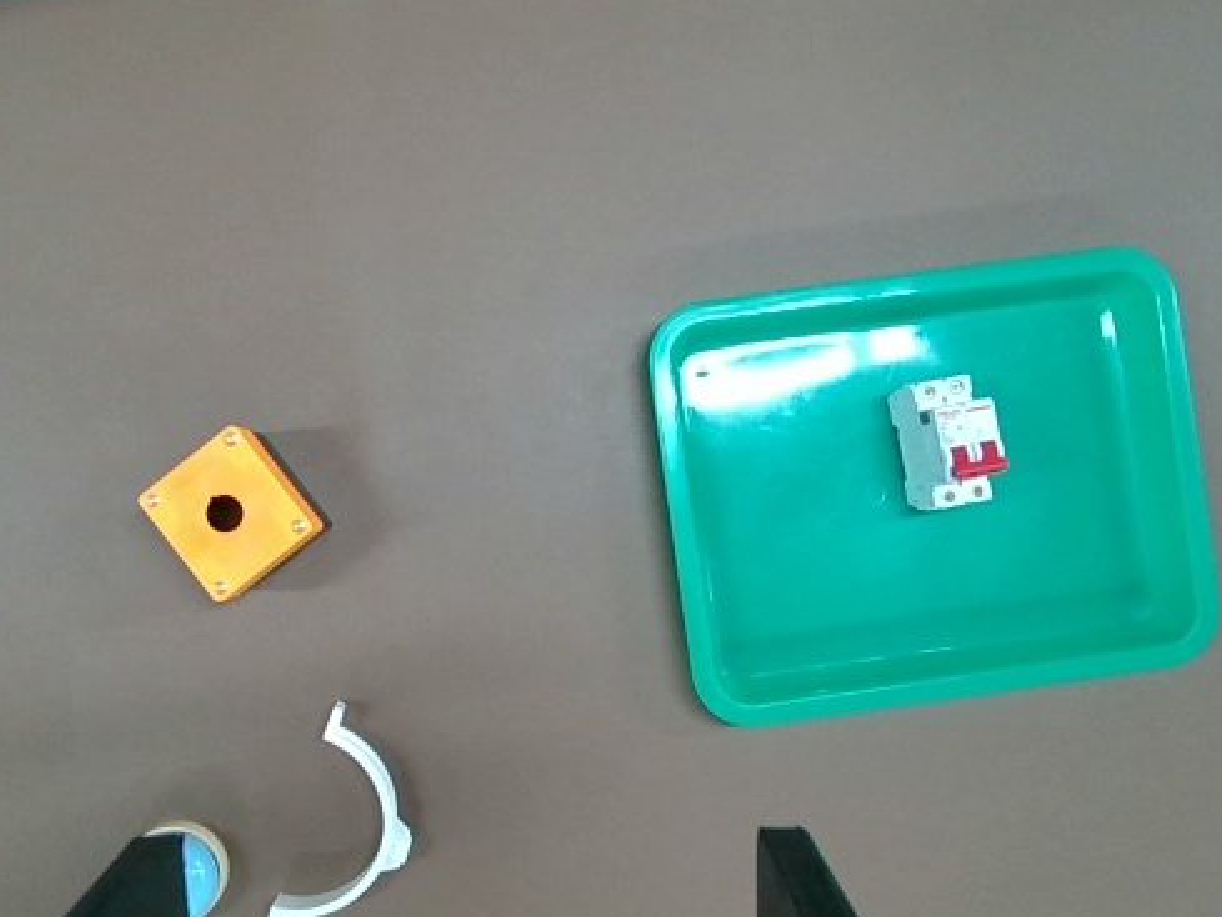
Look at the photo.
Give me the depth of the green tray. Reply in plain English. The green tray appears at a camera distance of 62.2 cm.
Please work out how wide the green tray is. Reply in plain English. The real-world width of the green tray is close to 33.1 cm.
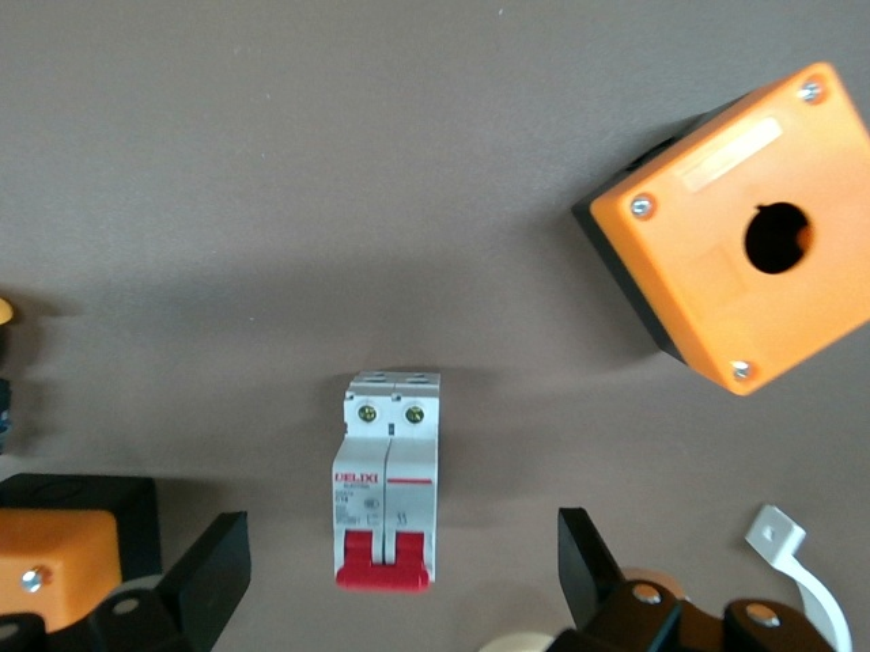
Give me the depth of the circuit breaker @ column 385, row 467. Reply in plain English. The circuit breaker @ column 385, row 467 appears at a camera distance of 17.9 cm.
Please work out how wide the circuit breaker @ column 385, row 467 is. Reply in plain English. The real-world width of the circuit breaker @ column 385, row 467 is close to 3.5 cm.
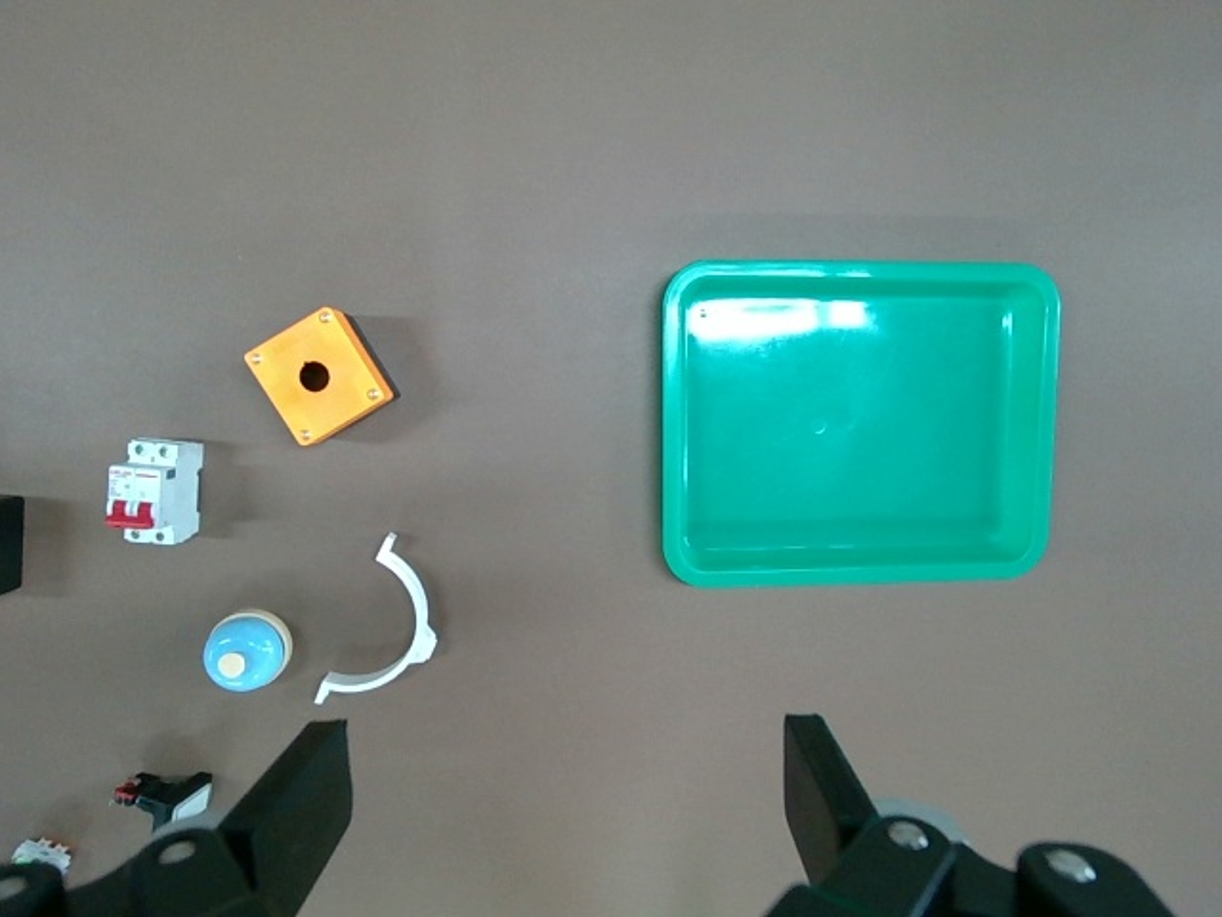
Give me the depth of the green tray. Reply in plain English. The green tray appears at a camera distance of 63.1 cm.
